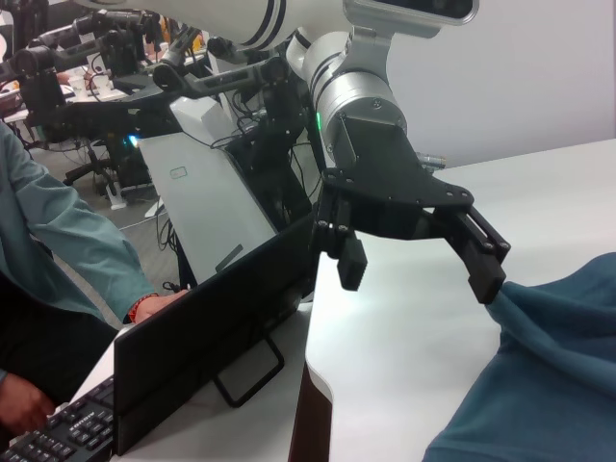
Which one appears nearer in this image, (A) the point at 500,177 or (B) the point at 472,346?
(B) the point at 472,346

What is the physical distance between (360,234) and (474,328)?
0.22m

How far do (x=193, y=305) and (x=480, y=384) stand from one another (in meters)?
0.37

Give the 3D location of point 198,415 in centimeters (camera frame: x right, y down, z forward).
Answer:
(-14.1, 22.4, 72.1)

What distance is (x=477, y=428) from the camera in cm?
33.0

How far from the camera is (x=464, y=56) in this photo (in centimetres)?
77.0

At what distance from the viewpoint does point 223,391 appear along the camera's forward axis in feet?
2.43

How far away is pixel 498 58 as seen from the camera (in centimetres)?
77.1

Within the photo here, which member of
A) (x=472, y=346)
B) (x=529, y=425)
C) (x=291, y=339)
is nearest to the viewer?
(x=529, y=425)

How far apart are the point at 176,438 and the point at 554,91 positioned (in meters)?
0.65

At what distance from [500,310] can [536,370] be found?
0.05 metres

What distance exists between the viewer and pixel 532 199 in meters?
0.61

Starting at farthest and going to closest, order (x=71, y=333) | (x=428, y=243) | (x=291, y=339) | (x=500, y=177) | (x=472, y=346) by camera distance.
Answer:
(x=71, y=333) > (x=291, y=339) > (x=500, y=177) > (x=428, y=243) > (x=472, y=346)

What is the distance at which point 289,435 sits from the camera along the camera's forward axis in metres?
0.66

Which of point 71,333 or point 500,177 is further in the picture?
point 71,333

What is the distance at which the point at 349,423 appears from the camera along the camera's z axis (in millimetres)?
355

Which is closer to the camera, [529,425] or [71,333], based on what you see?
[529,425]

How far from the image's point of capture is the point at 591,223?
0.53 m

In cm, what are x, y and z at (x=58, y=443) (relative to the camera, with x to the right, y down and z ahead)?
(-30.3, 24.9, 69.9)

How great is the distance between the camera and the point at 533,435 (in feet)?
1.04

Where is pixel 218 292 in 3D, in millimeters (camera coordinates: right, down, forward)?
(-108, 67, 667)

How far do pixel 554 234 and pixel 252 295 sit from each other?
36.3 cm

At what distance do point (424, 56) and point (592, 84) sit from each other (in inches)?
8.84
